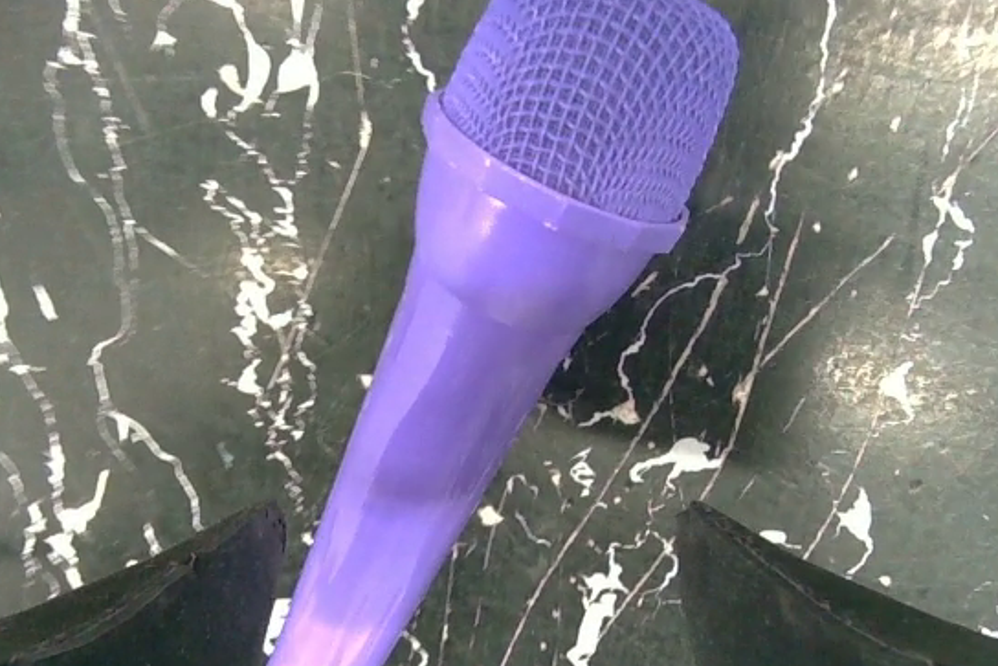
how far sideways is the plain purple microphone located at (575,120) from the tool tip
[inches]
Roughly 0.6 in right for the plain purple microphone located at (575,120).
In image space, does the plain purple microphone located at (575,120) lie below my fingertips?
No.
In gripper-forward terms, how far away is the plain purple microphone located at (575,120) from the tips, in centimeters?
That'd be 2.1 cm.
